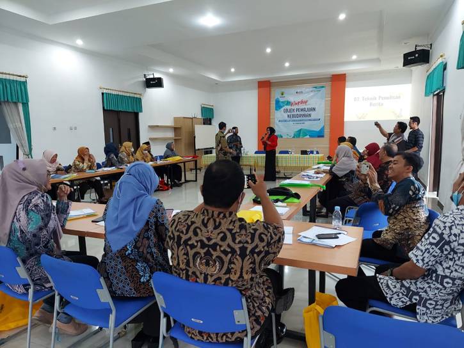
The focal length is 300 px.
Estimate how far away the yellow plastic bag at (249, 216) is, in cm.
224.0
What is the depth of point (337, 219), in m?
2.134
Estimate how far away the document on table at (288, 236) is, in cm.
191.7
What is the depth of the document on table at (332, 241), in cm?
188.9
